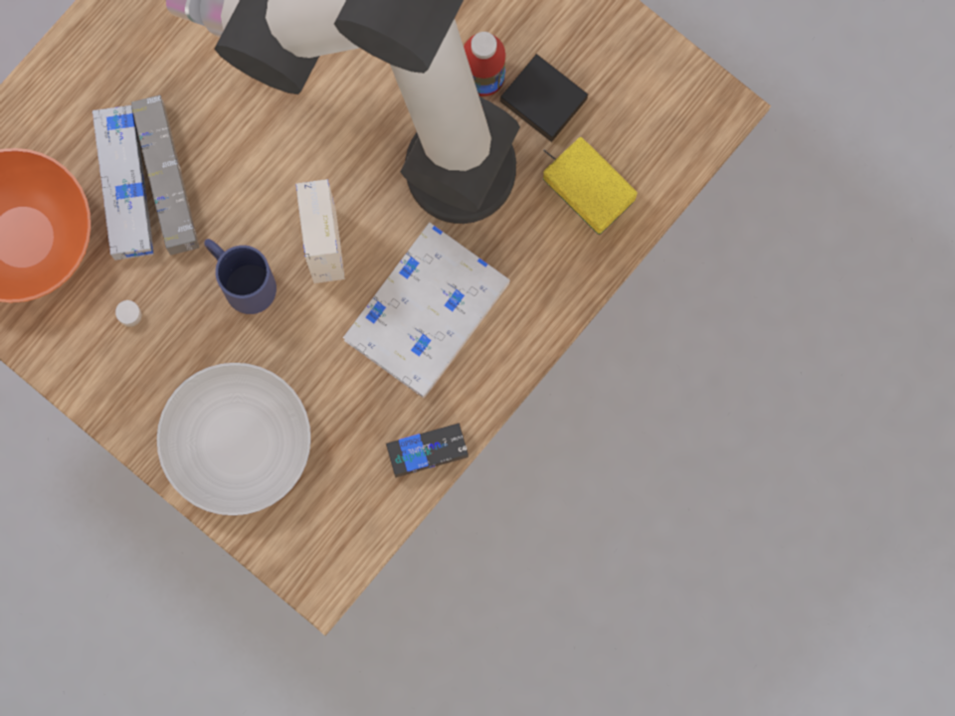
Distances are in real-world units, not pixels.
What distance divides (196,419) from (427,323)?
1.007 ft

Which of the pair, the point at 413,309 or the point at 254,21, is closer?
the point at 254,21

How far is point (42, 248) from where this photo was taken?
127.18 inches

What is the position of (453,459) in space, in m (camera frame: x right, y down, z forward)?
(-0.030, 0.125, 3.173)

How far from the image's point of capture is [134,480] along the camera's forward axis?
3957mm

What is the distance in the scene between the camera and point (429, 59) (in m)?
2.584

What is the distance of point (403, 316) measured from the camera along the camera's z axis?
3197 millimetres

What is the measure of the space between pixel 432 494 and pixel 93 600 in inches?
36.69

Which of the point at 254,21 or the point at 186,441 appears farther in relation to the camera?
the point at 186,441

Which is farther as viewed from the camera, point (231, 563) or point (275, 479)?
point (231, 563)

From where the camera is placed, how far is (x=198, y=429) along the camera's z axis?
10.477 ft

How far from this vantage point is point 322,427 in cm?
319.9

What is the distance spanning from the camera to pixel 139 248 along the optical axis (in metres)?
3.195

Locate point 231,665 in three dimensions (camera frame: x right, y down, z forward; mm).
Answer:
(-371, 464, 3913)

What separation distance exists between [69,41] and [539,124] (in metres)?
0.605

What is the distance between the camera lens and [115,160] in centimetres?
321.3

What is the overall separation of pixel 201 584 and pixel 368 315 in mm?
882
